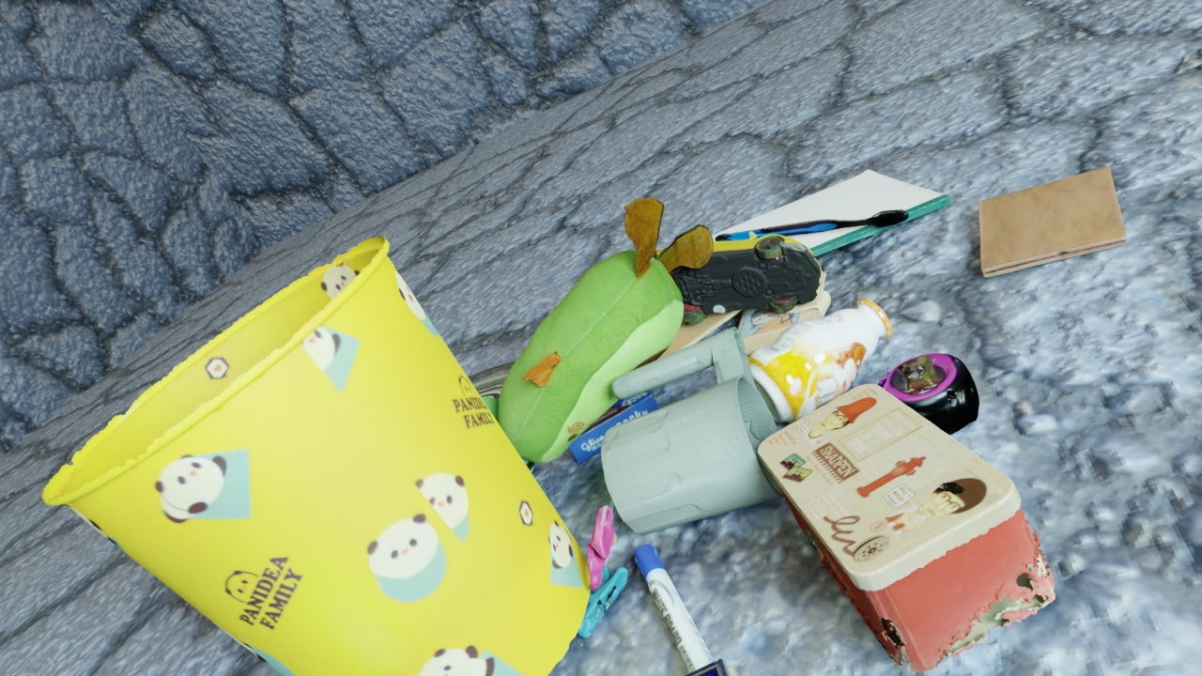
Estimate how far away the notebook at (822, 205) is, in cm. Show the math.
Endpoints: (720, 234), (951, 201)
Physical size ≈ 23.3 cm
Size in pixels = √((951 - 720)² + (234 - 201)²) = 233 px
Focal length ≈ 860 px
Distance = focal length × physical size / size in pixels = 860 × 23.3 / 233 = 86.0 cm
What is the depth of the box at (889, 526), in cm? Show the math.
Endpoints: (838, 395), (986, 635)
Physical size ≈ 15.1 cm
Size in pixels = √((986 - 838)² + (635 - 395)²) = 282 px
Distance = focal length × physical size / size in pixels = 860 × 15.1 / 282 = 46.0 cm
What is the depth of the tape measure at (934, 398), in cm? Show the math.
Endpoints: (898, 364), (976, 418)
Physical size ≈ 6.1 cm
Size in pixels = √((976 - 898)² + (418 - 364)²) = 95 px
Distance = focal length × physical size / size in pixels = 860 × 6.1 / 95 = 55.2 cm
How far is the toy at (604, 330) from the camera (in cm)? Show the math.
Endpoints: (701, 226), (528, 462)
Physical size ≈ 22.9 cm
Size in pixels = √((701 - 528)² + (462 - 226)²) = 293 px
Distance = focal length × physical size / size in pixels = 860 × 22.9 / 293 = 67.2 cm
